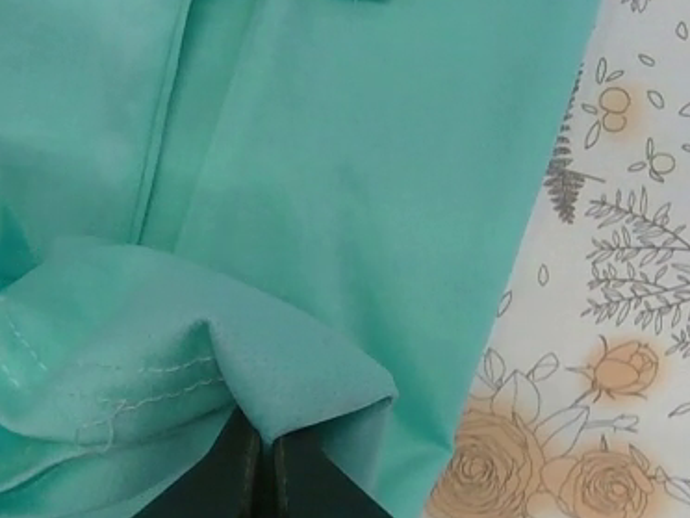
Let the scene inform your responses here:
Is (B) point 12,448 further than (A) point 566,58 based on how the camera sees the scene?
No

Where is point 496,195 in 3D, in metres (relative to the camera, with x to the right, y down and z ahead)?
(0.047, -0.019, 0.238)

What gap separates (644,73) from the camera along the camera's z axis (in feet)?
0.774

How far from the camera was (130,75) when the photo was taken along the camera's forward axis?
23.8 centimetres

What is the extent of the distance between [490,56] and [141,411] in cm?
16.5

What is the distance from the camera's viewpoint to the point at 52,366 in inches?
5.06

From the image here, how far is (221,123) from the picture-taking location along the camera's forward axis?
238mm

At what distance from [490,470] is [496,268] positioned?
0.217 feet

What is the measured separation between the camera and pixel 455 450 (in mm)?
241

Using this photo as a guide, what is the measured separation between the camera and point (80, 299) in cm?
13.6

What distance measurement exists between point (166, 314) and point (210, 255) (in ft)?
0.367

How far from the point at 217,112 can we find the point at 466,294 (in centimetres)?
9.9

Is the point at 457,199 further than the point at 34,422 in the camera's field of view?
Yes

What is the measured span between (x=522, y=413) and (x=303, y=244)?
90 mm

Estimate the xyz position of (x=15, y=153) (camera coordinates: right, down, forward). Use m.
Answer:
(-0.109, -0.035, 0.235)

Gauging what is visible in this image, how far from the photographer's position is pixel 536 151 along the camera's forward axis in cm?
23.7

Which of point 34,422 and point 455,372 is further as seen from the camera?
point 455,372

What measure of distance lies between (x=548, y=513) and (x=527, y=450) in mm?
22

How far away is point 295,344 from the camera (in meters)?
0.128

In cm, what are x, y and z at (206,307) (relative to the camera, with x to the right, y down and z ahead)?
(-2.4, 0.8, 12.6)

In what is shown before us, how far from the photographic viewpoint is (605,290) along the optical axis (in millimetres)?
237
